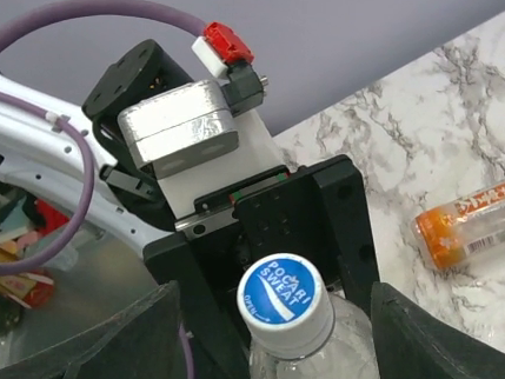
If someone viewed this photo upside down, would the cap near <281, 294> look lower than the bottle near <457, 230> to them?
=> No
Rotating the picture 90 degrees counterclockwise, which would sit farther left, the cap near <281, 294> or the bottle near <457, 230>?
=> The bottle
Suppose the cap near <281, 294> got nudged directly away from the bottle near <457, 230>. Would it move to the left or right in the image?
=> Left
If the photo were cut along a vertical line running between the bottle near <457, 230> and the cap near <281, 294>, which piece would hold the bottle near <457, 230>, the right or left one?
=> Right
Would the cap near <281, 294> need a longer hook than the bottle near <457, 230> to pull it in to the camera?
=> No
